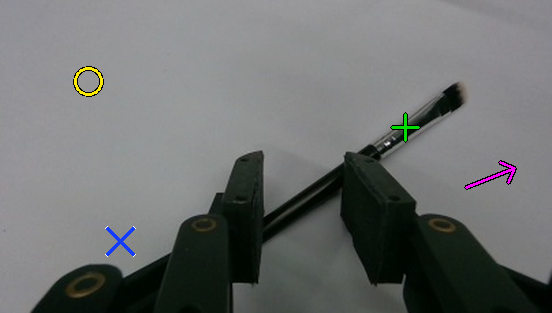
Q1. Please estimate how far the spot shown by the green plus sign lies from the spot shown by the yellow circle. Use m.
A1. The distance is about 0.139 meters.

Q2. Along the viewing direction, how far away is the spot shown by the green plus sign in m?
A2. Maybe 0.122 meters.

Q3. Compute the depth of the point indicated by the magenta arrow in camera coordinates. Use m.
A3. Roughly 0.115 meters.

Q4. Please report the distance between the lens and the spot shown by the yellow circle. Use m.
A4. Looks like 0.132 meters.

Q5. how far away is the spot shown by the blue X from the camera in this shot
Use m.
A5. It's 0.106 meters away.

